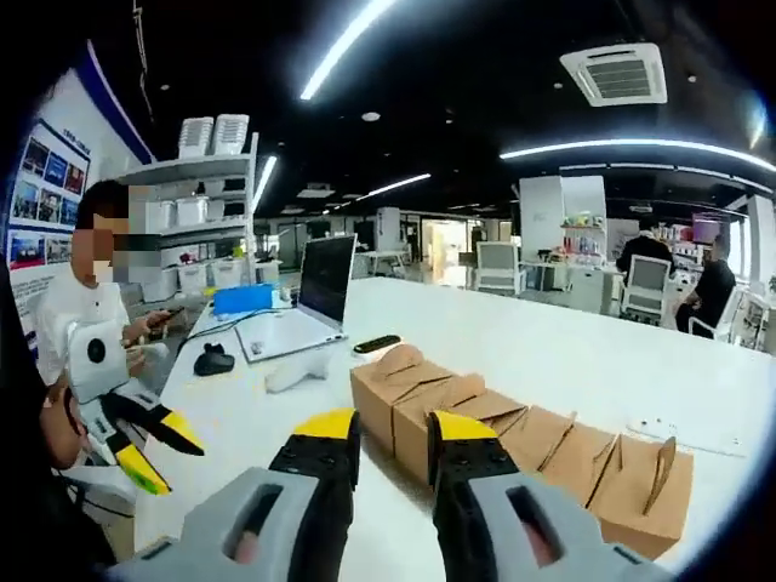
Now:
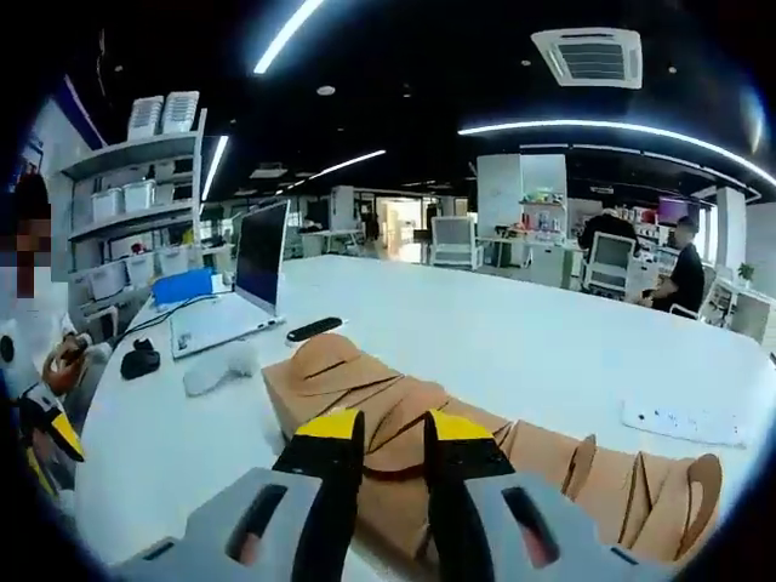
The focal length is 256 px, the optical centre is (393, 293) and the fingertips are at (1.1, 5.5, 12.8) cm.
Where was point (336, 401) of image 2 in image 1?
[405, 394]
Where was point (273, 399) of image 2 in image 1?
[357, 394]
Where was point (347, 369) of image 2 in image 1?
[418, 371]
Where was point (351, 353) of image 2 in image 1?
[419, 360]
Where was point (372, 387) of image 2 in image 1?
[435, 382]
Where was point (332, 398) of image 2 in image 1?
[405, 390]
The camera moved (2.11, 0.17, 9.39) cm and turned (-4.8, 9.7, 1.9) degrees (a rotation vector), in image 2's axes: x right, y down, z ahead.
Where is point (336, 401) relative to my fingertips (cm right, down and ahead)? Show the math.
Same point in image 1: (405, 394)
Lens distortion: too large to triangulate
Estimated depth: about 17.4 cm
Right of the camera: about -4.2 cm
Down from the camera: about 8.0 cm
Offset = (right, down, depth) - fingertips = (-4.2, 8.0, 17.4) - (1.1, 5.5, 12.8) = (-5.3, 2.5, 4.6) cm
Would the fingertips close on that exact spot? no
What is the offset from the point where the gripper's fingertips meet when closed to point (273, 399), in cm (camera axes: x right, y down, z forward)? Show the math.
Same point in image 1: (357, 394)
Lens distortion: too large to triangulate
Estimated depth: about 19.8 cm
Right of the camera: about -10.8 cm
Down from the camera: about 9.6 cm
Offset = (right, down, depth) - fingertips = (-10.8, 9.6, 19.8) - (1.1, 5.5, 12.8) = (-11.9, 4.1, 7.0) cm
Would the fingertips close on that exact spot? no
